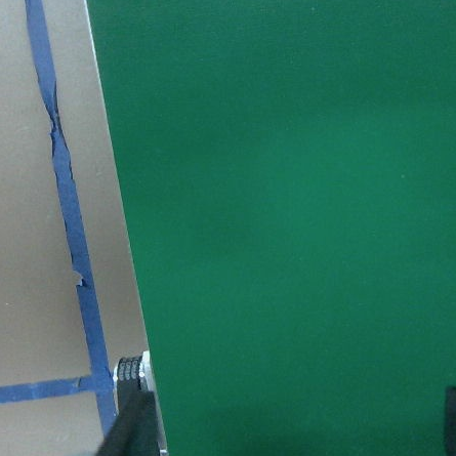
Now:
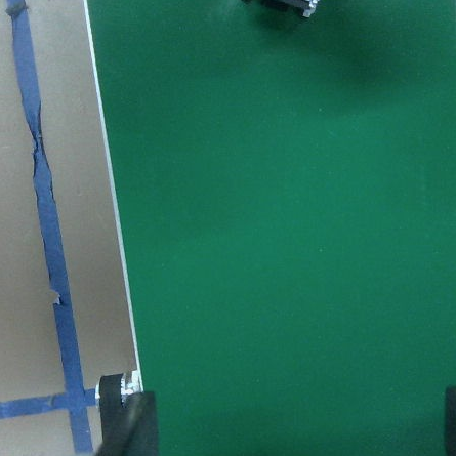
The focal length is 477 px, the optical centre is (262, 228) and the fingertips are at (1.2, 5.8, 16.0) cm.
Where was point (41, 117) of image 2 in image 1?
[57, 96]
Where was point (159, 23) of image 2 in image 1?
out of view
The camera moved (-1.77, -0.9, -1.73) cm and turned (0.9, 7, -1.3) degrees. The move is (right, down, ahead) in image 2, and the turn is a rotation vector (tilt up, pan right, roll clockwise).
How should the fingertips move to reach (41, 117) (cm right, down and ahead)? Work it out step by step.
Match in image 1: (57, 96)
Lens distortion: small
Corrected for the turn = (57, 96) rotated by (-0.9, -7, 1.3) degrees = (-12, 90)
Parallax in x = -12 − 41 = -53 px
Pixels from centre = -12 − 262 = -274 px
Depth = (focal length × move right − pixels from centre × move ahead) / parallax = (477 × (-1.77) − (-274) × (-1.73)) / (-53) = (-844.29 − 474.02) / (-53) = -1318.31 / (-53) = 24.9 cm
Right of the camera = (x − centre x) × depth / focal length = (41 − 262) × 24.9 / 477 = -11.5 cm
Down from the camera = (y − centre y) × depth / focal length = (117 − 228) × 24.9 / 477 = -5.8 cm
From the fingertips = (right, down, depth) − fingertips = (-11.5, -5.8, 24.9) − (1.2, 5.8, 16.0) = (-12.7, -11.6, 8.9) cm
Is that point where the fingertips would close? no
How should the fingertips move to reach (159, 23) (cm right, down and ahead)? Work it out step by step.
Match in image 1: out of view, so can't triangulate
Depth ≈ 18.4 cm
Right of the camera = (x − centre x) × depth / focal length = (159 − 262) × 18.4 / 477 = -4.0 cm
Down from the camera = (y − centre y) × depth / focal length = (23 − 228) × 18.4 / 477 = -7.9 cm
From the fingertips = (right, down, depth) − fingertips = (-4.0, -7.9, 18.4) − (1.2, 5.8, 16.0) = (-5.2, -13.7, 2.4) cm
Is that point where the fingertips would close? no
